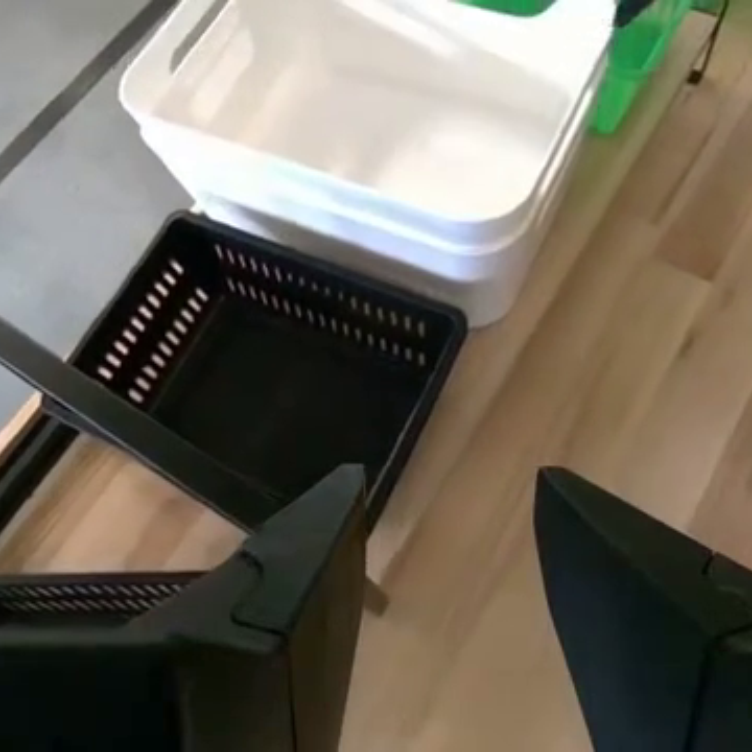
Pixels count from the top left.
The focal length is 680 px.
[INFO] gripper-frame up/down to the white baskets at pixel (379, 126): 6.2 centimetres up
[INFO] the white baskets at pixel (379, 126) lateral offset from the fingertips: 2.5 centimetres left
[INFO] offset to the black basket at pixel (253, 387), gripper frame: 9.1 centimetres left, 7.1 centimetres down, 24.4 centimetres forward
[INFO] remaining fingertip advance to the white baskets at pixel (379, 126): 34.5 centimetres
